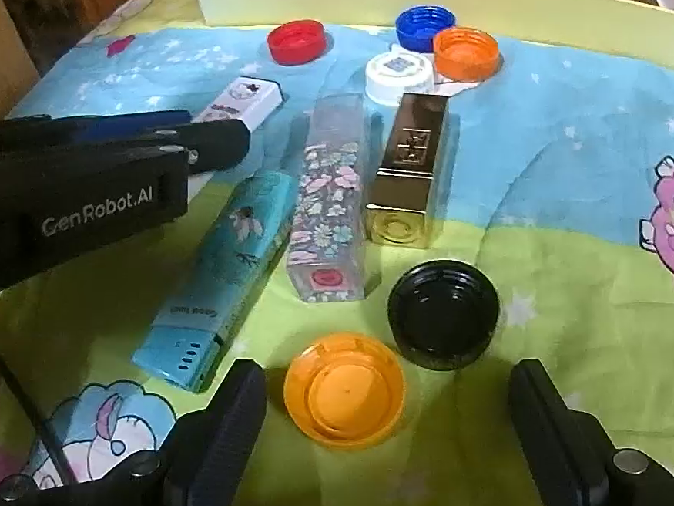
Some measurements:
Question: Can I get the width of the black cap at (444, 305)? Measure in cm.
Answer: 3.0 centimetres

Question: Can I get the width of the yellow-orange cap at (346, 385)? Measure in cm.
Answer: 3.1 centimetres

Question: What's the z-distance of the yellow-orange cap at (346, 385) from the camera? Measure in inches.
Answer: 4.9 inches

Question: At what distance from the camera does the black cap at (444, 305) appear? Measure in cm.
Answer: 12.6 centimetres

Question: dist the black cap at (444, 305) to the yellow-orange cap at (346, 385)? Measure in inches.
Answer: 1.3 inches

